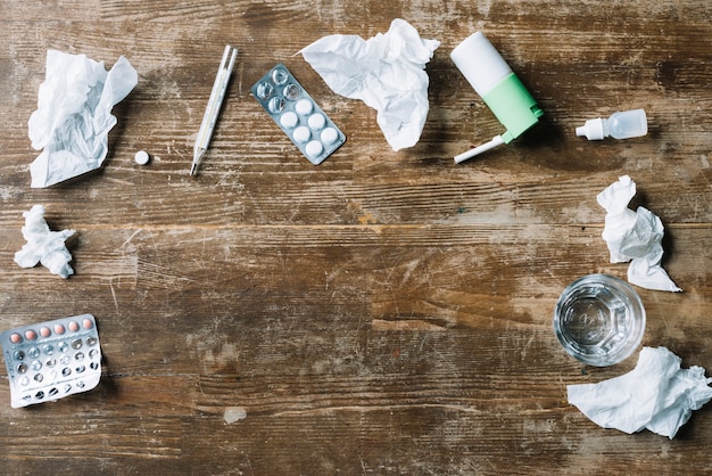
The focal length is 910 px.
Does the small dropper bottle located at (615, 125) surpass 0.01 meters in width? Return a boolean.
True
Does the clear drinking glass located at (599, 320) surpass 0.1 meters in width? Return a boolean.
False
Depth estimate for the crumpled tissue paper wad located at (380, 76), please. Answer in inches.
33 inches from the camera.
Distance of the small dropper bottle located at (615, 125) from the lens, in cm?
The small dropper bottle located at (615, 125) sits about 82 centimeters away.
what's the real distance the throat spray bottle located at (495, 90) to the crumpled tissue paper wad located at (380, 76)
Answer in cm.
They're about 10 centimeters apart.
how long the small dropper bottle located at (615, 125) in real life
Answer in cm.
Around 6 centimeters, longest side.
